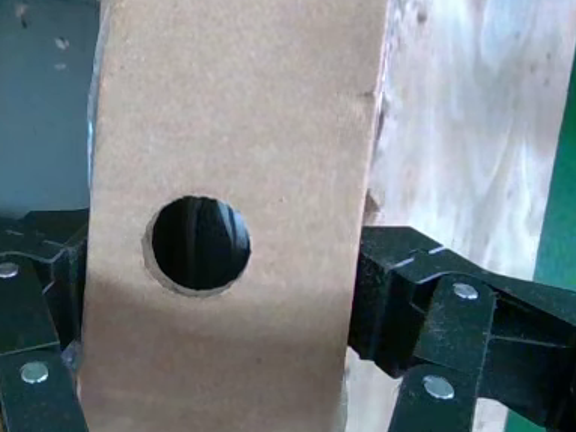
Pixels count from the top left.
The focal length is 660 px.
### Give me the range from the camera to the spot at pixel x=477, y=21.
A. 50.1 centimetres
B. 205.9 centimetres
C. 101.5 centimetres
D. 24.7 centimetres
A.

### Give me the range from the camera to the grey block at x=24, y=91.
A. 46.4 centimetres
B. 86.7 centimetres
A.

### Give me the range from the camera to the spot at pixel x=128, y=3.
A. 18.6 centimetres
B. 50.3 centimetres
C. 11.3 centimetres
D. 30.6 centimetres
C.

### Give me the range from the camera to the cardboard box at x=241, y=103.
A. 5.3 centimetres
B. 11.8 centimetres
C. 3.5 centimetres
D. 7.9 centimetres
B.

### Give me the range from the camera to the spot at pixel x=212, y=60.
A. 4.0 centimetres
B. 11.6 centimetres
C. 2.3 centimetres
D. 6.8 centimetres
B.

